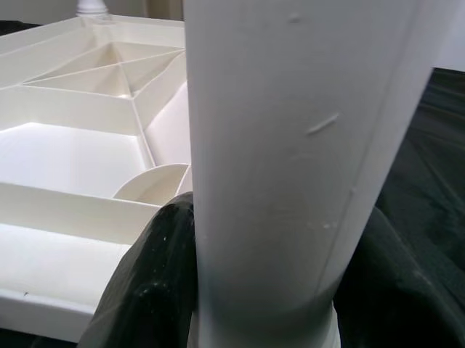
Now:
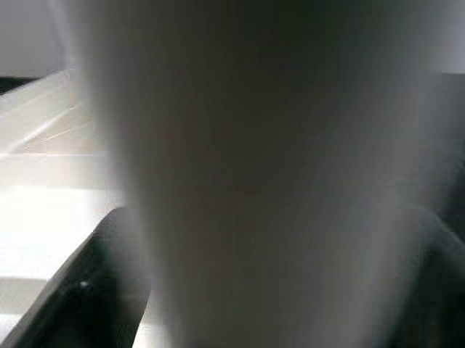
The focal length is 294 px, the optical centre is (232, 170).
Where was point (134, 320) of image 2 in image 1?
on the gripper
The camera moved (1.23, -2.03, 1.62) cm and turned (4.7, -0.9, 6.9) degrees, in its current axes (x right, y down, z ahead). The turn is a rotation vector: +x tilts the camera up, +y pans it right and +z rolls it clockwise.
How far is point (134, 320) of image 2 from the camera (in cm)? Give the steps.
Same point in image 1: it moves with the camera, so can't triangulate
Depth by eye ≈ 7.8 cm
